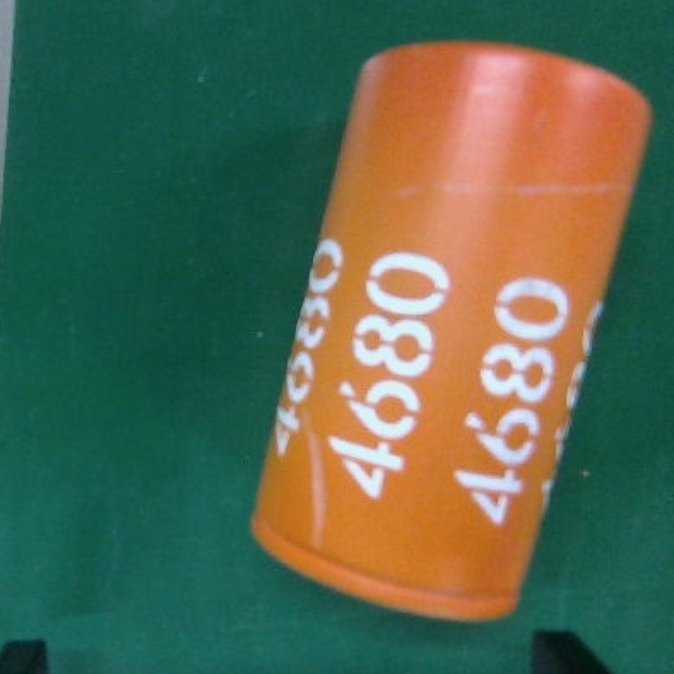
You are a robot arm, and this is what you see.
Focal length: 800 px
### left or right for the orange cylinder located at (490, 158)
right

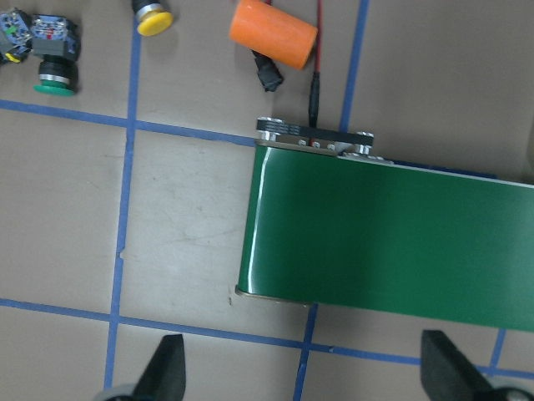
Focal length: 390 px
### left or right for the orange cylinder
left

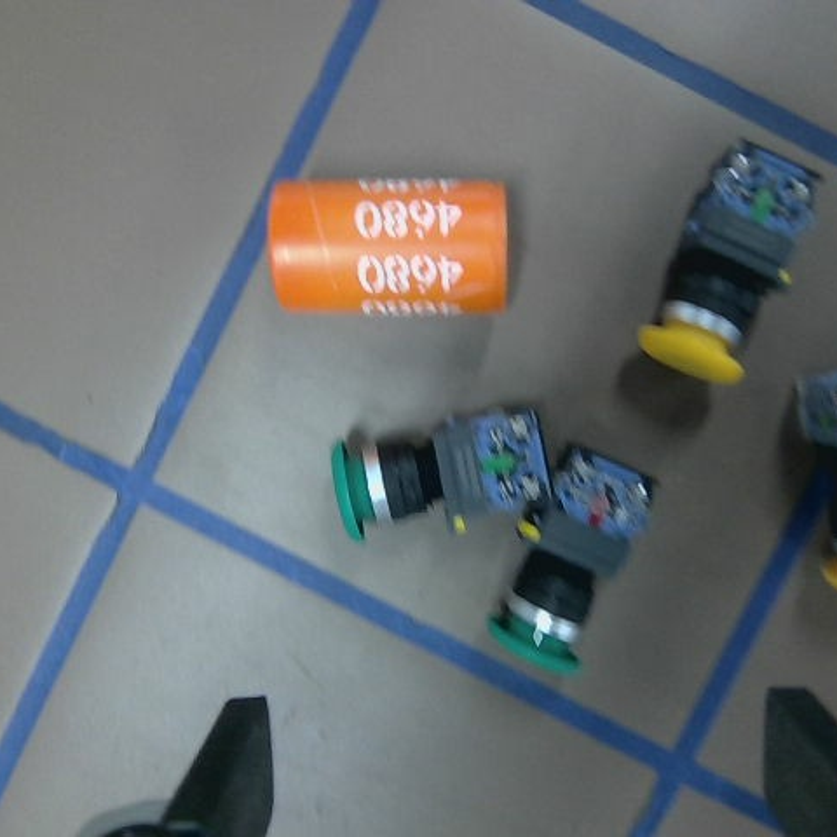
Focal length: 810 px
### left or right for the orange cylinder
left

